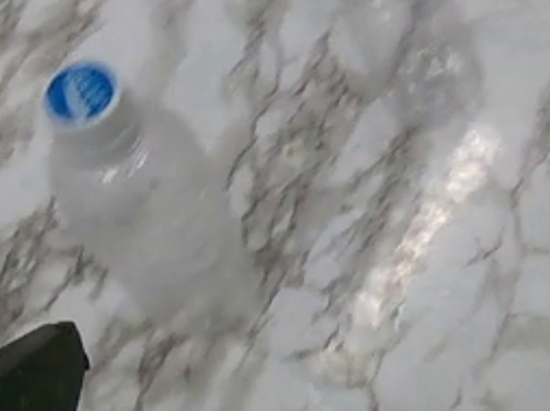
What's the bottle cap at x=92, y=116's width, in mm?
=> 27 millimetres
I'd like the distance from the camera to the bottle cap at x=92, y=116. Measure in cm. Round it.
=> 29 centimetres
